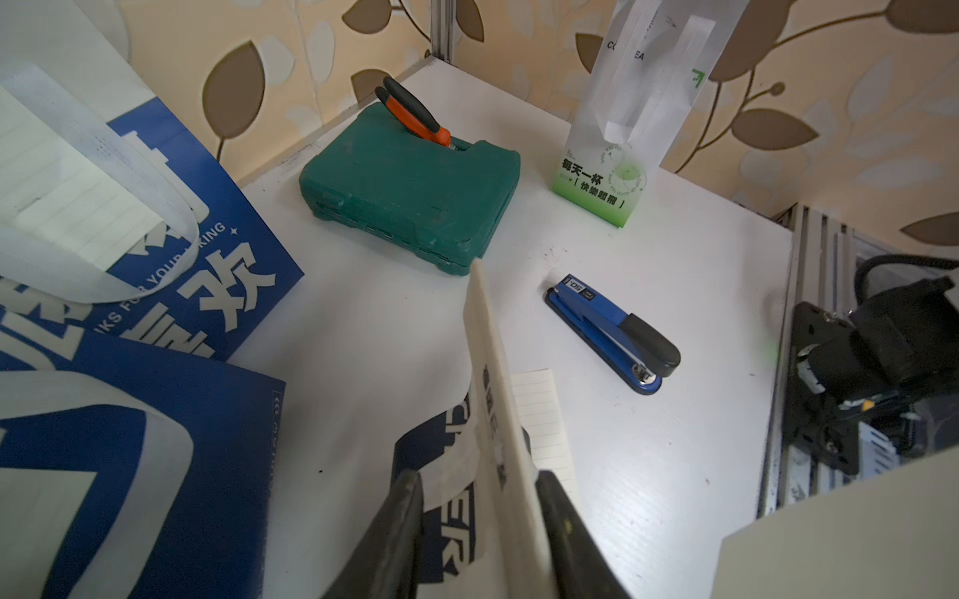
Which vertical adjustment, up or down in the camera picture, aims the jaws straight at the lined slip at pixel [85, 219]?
up
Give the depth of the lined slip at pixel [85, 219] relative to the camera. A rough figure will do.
about 22cm
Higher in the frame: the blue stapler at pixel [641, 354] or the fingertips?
the blue stapler at pixel [641, 354]
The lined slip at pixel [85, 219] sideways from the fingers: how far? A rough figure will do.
26cm left
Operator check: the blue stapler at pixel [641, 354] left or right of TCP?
right
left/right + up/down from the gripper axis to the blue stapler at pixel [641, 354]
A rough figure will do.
17cm right, 12cm down
